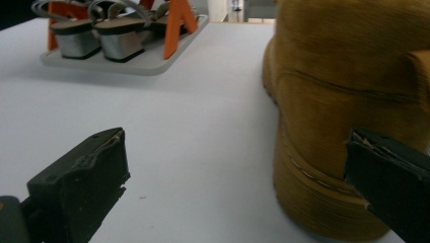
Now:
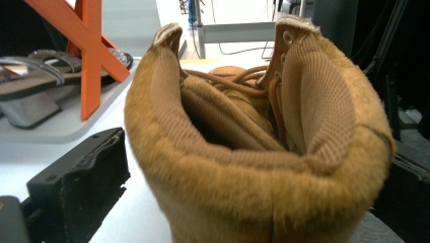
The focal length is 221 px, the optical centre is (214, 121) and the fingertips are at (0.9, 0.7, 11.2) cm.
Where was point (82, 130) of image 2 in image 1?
[164, 66]
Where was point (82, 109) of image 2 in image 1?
[166, 49]
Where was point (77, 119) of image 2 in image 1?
[159, 58]
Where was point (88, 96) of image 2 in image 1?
[170, 40]
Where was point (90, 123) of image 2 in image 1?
[169, 62]
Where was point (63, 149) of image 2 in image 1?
[149, 80]
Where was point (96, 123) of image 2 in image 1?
[173, 63]
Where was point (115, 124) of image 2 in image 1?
[190, 65]
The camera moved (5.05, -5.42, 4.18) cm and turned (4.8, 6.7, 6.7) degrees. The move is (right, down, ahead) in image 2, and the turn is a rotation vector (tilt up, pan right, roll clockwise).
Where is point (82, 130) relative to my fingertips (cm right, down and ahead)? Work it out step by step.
Match in image 1: (164, 66)
Lens distortion: small
Corrected for the turn = (164, 66) rotated by (-4.8, -6.7, -6.7) degrees = (132, 92)
Parallax in x = 132 - 82 = 50 px
Pixels from centre = 132 - 214 = -82 px
Depth = (focal length · move right - pixels from centre · move ahead) / parallax = (221 · 5.05 - (-82) · 4.18) / 50 = (1116.05 - (-342.76)) / 50 = 1458.81 / 50 = 29.2 cm
Right of the camera ≈ -17.6 cm
Down from the camera ≈ 1.2 cm
Offset = (right, down, depth) - fingertips = (-17.6, 1.2, 29.2) - (0.9, 0.7, 11.2) = (-18.5, 0.5, 18.0) cm
If I closed now, would that point be between the fingertips? no
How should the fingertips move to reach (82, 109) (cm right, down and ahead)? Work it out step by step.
Match in image 1: (166, 49)
Lens distortion: small
Corrected for the turn = (166, 49) rotated by (-4.8, -6.7, -6.7) degrees = (132, 74)
Parallax in x = 132 - 82 = 50 px
Pixels from centre = 132 - 214 = -82 px
Depth = (focal length · move right - pixels from centre · move ahead) / parallax = (221 · 5.05 - (-82) · 4.18) / 50 = (1116.05 - (-342.76)) / 50 = 1458.81 / 50 = 29.2 cm
Right of the camera ≈ -17.6 cm
Down from the camera ≈ -1.5 cm
Offset = (right, down, depth) - fingertips = (-17.6, -1.5, 29.2) - (0.9, 0.7, 11.2) = (-18.5, -2.2, 18.0) cm
If I closed now, would that point be between the fingertips? no
